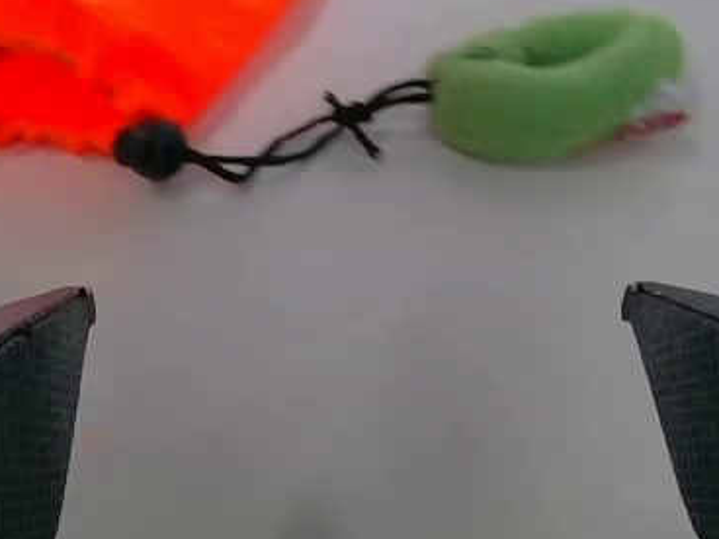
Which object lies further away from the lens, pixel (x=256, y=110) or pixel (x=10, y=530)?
pixel (x=256, y=110)
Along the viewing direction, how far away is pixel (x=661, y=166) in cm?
about 20.6cm
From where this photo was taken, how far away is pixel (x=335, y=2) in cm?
about 28.3cm
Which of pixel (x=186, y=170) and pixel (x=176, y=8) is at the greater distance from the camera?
pixel (x=176, y=8)
